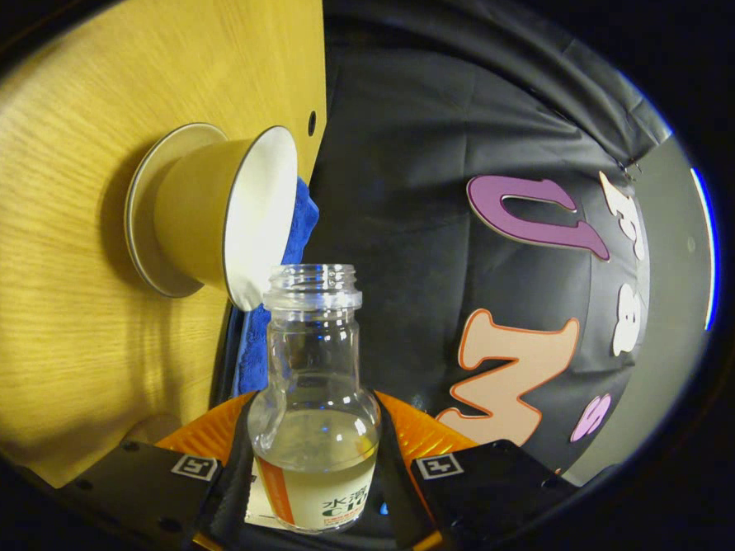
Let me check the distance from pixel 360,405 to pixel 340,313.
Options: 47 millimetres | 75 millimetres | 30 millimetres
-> 47 millimetres
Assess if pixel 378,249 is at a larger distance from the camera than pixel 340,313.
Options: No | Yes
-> Yes
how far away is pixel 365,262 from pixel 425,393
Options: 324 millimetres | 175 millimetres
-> 324 millimetres
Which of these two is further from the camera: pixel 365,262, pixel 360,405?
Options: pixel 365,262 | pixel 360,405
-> pixel 365,262
